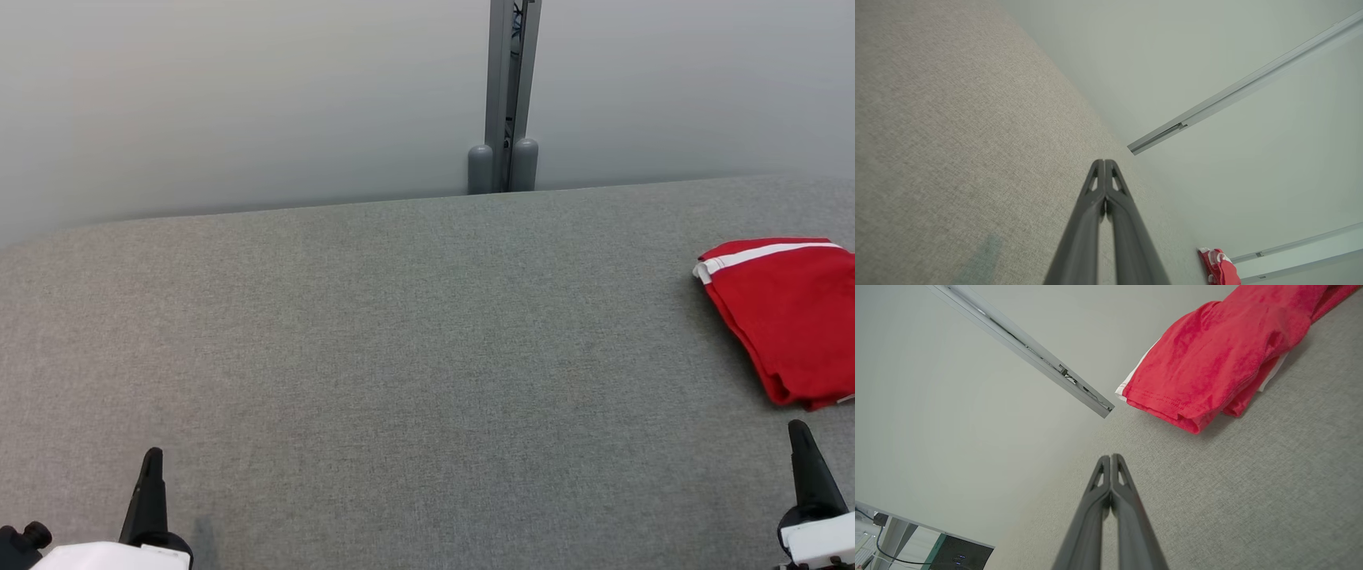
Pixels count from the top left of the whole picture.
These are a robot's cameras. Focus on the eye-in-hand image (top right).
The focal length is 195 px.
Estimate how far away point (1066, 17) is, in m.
0.612
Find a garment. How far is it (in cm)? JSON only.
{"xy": [1220, 267], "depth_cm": 45.3}
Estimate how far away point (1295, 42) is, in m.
0.582
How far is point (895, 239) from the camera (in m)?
0.106
